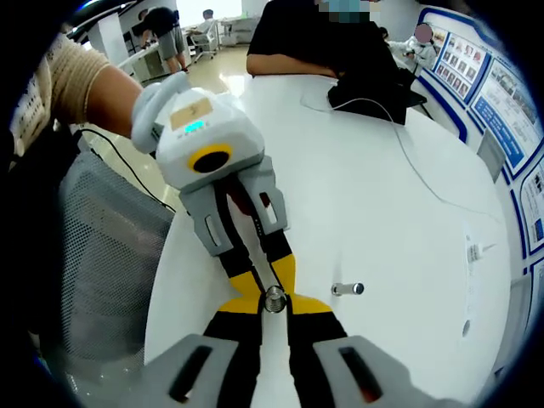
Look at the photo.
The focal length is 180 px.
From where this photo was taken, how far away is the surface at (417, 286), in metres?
0.194 m
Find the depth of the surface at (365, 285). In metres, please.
0.199 m
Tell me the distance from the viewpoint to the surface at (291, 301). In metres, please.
0.098 m
